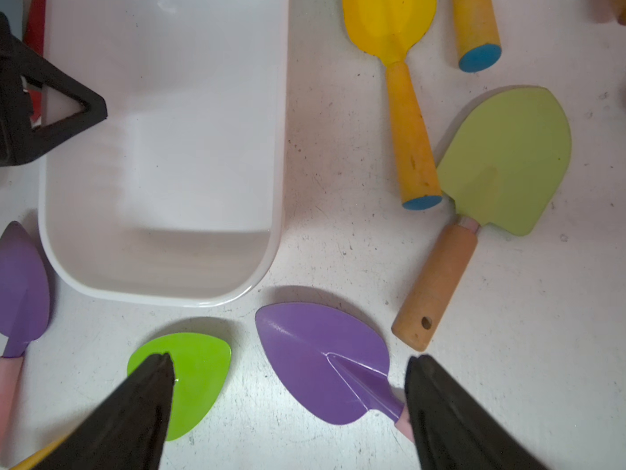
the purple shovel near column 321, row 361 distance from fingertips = 14.1 cm
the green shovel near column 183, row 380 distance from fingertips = 19.0 cm
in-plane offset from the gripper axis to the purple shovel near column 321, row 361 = 1.8 cm right / 10.9 cm down
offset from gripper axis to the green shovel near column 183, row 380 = 9.1 cm left / 13.8 cm down
